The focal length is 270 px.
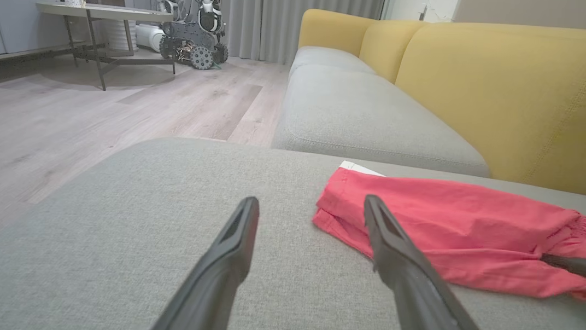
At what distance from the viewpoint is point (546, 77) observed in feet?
1.887

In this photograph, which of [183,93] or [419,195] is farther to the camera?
[183,93]

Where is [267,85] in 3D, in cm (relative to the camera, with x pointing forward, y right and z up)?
(240.6, -21.9, 69.7)

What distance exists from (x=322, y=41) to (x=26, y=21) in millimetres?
2158

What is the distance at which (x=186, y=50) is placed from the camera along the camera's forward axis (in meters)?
2.608

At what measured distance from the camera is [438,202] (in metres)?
0.300

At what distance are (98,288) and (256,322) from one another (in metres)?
0.125

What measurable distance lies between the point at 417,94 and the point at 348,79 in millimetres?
338

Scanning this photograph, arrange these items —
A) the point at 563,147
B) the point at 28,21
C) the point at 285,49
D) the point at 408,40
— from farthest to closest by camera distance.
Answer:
the point at 285,49 → the point at 28,21 → the point at 408,40 → the point at 563,147

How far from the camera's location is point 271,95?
2.129 metres

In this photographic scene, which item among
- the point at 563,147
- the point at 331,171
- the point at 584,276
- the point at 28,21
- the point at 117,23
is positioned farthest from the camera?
the point at 117,23

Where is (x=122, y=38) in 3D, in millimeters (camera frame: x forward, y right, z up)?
(2694, -1646, 1225)

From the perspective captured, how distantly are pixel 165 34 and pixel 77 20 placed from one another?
0.724 metres

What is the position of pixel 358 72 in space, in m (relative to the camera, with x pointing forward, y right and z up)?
(1.427, 0.350, 0.489)

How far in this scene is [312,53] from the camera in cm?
203.8

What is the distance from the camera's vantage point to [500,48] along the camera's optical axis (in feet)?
2.478

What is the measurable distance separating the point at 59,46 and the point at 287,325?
2.589 m

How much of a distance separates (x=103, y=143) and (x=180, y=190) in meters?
1.045

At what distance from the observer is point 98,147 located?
3.630 feet

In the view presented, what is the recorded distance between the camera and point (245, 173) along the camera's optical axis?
0.372m

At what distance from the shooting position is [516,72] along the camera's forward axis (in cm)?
66.7

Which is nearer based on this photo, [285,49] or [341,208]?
[341,208]

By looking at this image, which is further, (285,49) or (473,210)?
(285,49)
